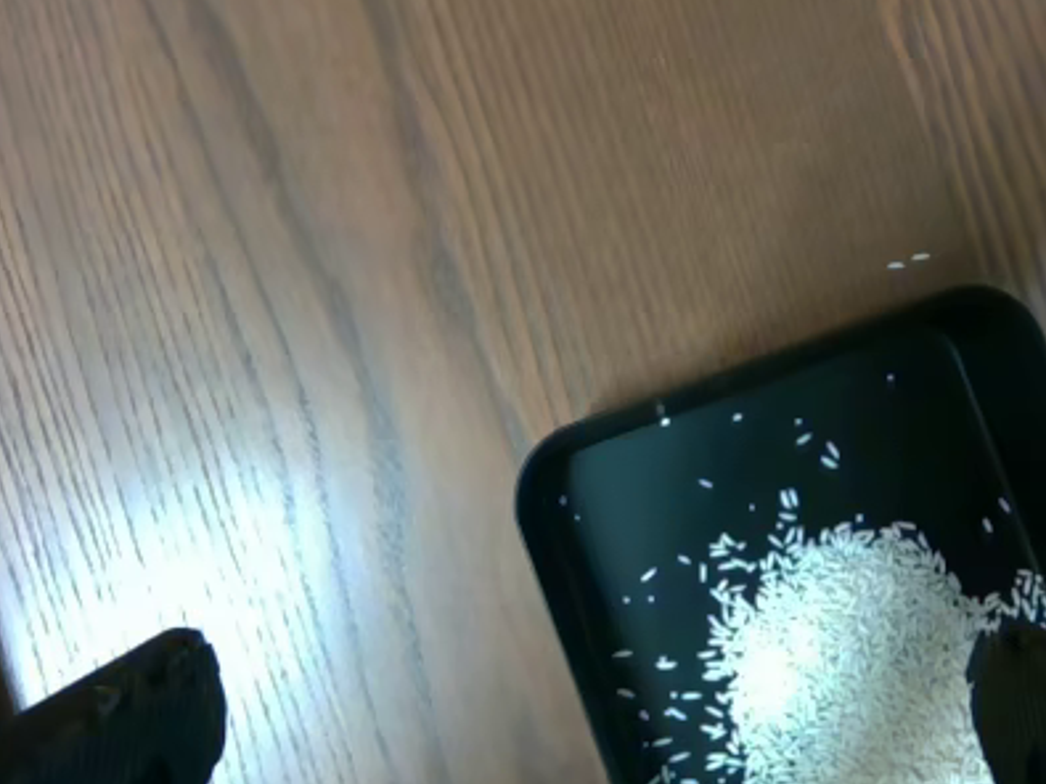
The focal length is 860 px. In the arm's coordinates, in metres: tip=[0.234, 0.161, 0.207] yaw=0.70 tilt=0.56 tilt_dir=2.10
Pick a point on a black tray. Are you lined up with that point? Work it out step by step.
Black tray: at (930, 390)
Going straight down, the gripper lands at: (523, 516)
Gap right in the image ≈ 0.152 m
Gap up in the image ≈ 0.047 m
Image right, in the arm's axes = (cos(yaw), sin(yaw)) = (cos(0.70), sin(0.70)) = (0.765, 0.644)
Image up, in the arm's axes = (-sin(yaw), cos(yaw)) = (-0.644, 0.765)
Move = gap right × image right + gap up × image up = 0.152 × (0.765, 0.644) + 0.047 × (-0.644, 0.765) = (0.086, 0.134) m
Goal = tip + move = (0.234, 0.161) + (0.086, 0.134) = (0.320, 0.295) m
Distance to move = √(0.086² + 0.134²) = 0.159 m
Lined up (within 0.02 m)? 0.159 ≥ 0.02, so no
